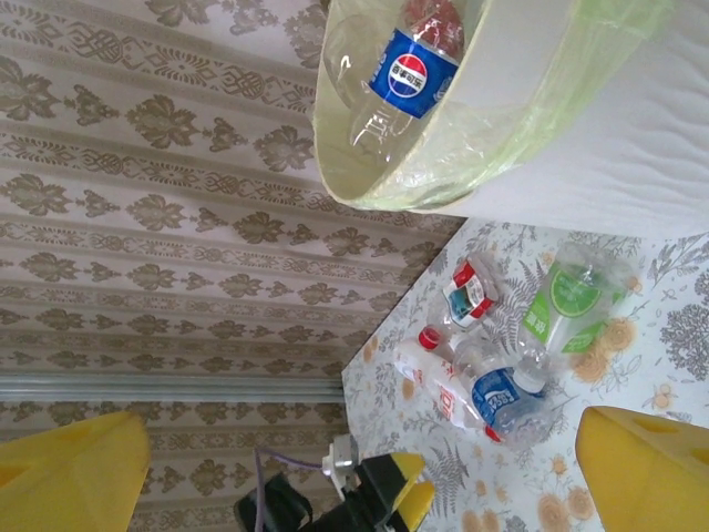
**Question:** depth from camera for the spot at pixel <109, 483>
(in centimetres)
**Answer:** It's about 8.0 cm away.

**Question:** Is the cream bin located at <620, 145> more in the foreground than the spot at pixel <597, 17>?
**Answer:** no

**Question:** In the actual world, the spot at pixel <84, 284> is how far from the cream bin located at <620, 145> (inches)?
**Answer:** They're about 27.9 in apart.

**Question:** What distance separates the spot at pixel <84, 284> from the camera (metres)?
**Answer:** Maybe 0.655 m.

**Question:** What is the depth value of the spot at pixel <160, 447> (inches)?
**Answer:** Maybe 33.9 in.

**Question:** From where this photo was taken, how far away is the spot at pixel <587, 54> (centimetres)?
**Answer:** 18.6 cm, roughly.

